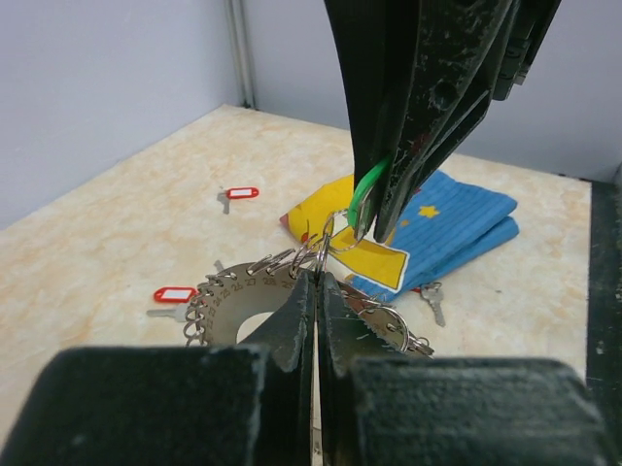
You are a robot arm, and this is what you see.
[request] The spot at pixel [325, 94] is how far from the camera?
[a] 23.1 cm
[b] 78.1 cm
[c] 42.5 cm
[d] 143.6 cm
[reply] [b] 78.1 cm
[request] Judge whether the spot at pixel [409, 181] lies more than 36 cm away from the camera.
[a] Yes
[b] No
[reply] [b] No
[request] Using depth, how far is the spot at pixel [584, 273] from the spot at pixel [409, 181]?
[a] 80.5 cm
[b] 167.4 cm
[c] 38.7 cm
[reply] [c] 38.7 cm
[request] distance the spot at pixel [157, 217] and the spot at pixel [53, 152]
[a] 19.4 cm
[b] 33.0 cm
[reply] [a] 19.4 cm
